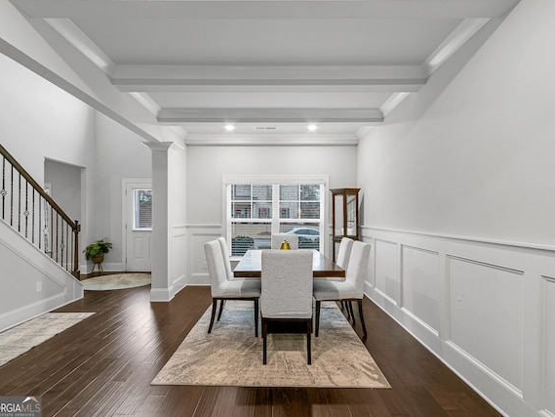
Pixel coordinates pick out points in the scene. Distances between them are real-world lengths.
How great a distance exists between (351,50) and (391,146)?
1.69 meters

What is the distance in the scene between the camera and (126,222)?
24.0 ft

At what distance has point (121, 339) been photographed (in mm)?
3368

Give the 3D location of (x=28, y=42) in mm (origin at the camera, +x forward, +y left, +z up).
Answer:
(2126, 1564, 1045)

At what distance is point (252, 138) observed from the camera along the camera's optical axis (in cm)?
580

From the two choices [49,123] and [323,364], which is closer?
[323,364]

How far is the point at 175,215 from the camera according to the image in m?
5.26

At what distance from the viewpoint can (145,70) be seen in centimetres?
310

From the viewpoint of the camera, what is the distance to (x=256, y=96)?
3.82 meters

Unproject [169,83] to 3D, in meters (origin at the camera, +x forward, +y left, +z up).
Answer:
(3.13, 1.02, 1.18)

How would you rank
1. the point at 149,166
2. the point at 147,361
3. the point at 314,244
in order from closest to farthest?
the point at 147,361 → the point at 314,244 → the point at 149,166

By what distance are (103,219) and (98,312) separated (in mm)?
3547

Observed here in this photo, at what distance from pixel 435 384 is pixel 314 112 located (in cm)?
326

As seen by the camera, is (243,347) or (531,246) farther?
(243,347)

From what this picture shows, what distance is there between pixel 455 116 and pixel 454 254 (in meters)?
1.10

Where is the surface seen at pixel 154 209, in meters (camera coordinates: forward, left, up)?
(4.93, 1.82, -0.01)

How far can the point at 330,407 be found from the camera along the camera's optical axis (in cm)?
212

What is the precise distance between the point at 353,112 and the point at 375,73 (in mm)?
1294

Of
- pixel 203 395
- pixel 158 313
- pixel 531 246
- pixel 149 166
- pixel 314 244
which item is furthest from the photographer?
pixel 149 166

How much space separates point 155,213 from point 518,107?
449 centimetres

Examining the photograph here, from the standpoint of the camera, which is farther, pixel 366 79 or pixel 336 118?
pixel 336 118

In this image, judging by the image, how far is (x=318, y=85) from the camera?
3073 mm

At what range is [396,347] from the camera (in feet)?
10.1
